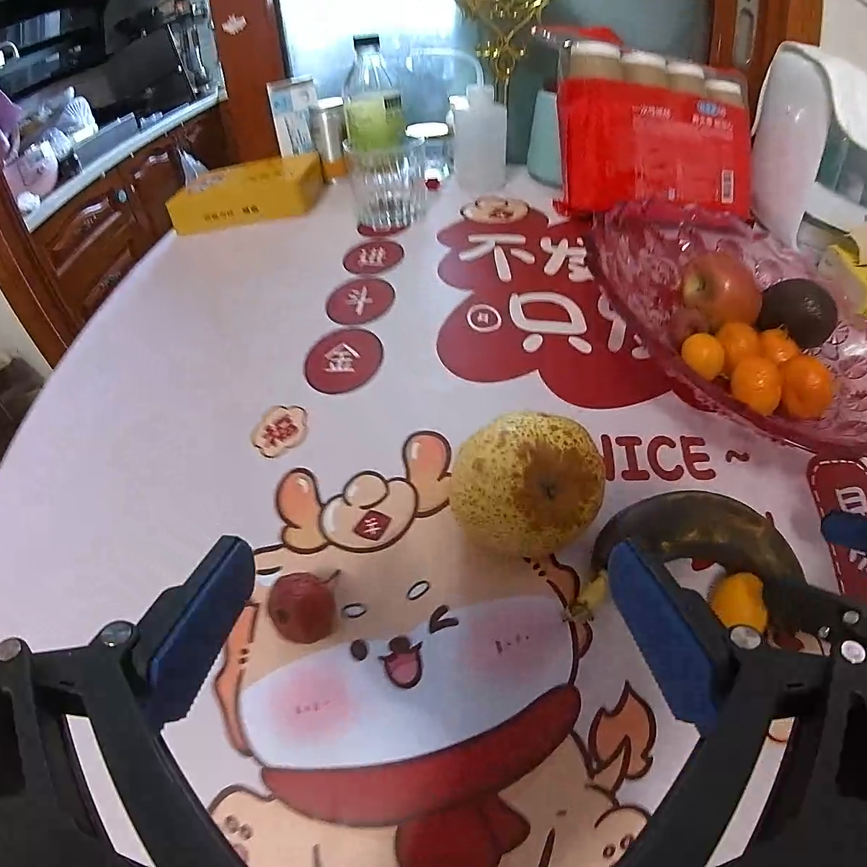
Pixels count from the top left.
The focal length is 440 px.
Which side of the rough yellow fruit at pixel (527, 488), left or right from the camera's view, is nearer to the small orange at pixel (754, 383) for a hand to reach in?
Right
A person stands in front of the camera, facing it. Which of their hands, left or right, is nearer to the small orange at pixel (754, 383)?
Left
